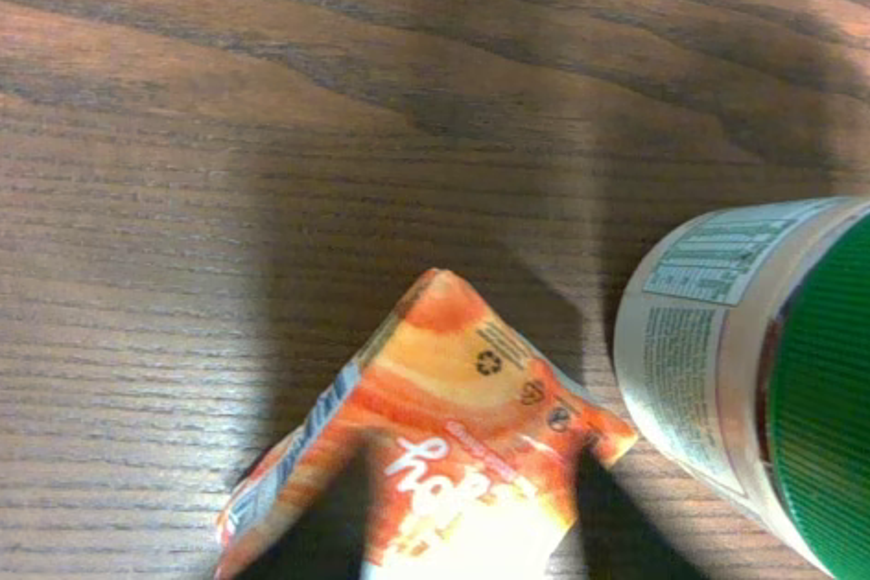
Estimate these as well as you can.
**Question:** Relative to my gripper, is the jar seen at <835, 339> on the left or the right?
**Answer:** Right.

